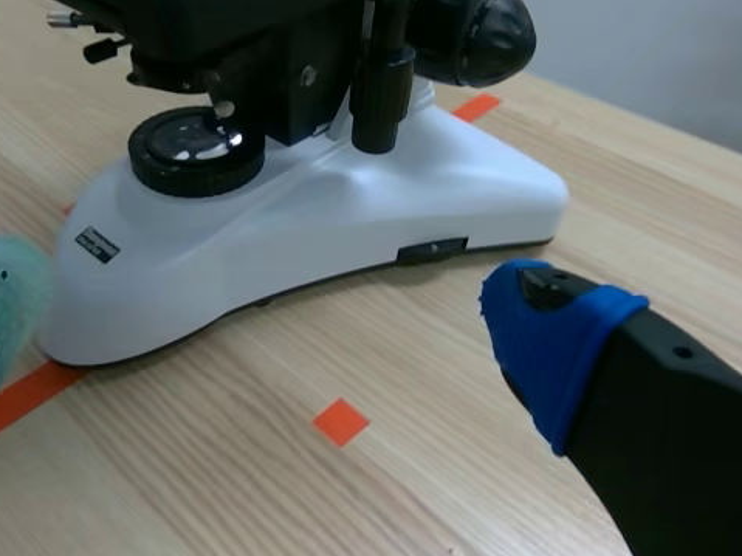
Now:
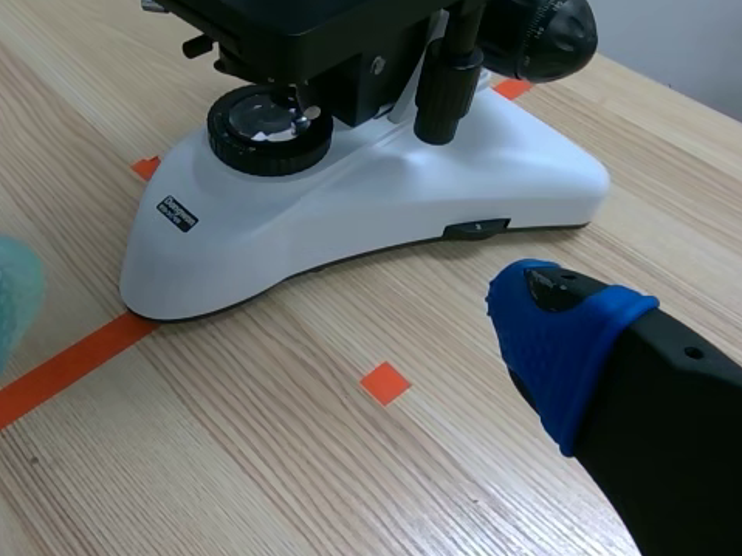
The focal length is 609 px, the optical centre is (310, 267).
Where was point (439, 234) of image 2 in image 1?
[392, 258]
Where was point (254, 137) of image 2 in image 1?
[178, 156]
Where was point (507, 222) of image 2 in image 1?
[465, 241]
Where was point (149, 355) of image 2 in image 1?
[71, 407]
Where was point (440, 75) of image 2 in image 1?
[371, 75]
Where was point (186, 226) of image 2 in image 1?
[106, 257]
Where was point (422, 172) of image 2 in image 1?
[367, 190]
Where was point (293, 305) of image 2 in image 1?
[236, 343]
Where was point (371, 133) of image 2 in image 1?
[308, 151]
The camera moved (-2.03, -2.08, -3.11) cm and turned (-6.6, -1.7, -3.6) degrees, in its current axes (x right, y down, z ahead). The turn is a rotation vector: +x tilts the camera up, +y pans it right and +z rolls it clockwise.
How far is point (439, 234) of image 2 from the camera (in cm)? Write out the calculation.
Same point in image 1: (392, 258)
Lens distortion: small
Corrected for the turn = (392, 258) rotated by (6.6, 1.7, 3.6) degrees = (414, 193)
Parallax in y = 193 - 234 = -41 px
Pixels from centre = 193 - 267 = -74 px
Depth = (focal length * move down - pixels from centre * move ahead) / parallax = (609 * (-2.08) - (-74) * (-3.11)) / (-41) = (-1266.72 - 230.14) / (-41) = -1496.86 / (-41) = 36.5 cm
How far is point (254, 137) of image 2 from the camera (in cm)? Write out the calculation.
Same point in image 1: (178, 156)
Lens distortion: small
Corrected for the turn = (178, 156) rotated by (6.6, 1.7, 3.6) degrees = (203, 75)
Parallax in y = 75 - 137 = -62 px
Pixels from centre = 75 - 267 = -192 px
Depth = (focal length * move down - pixels from centre * move ahead) / parallax = (609 * (-2.08) - (-192) * (-3.11)) / (-62) = (-1266.72 - 597.12) / (-62) = -1863.84 / (-62) = 30.1 cm
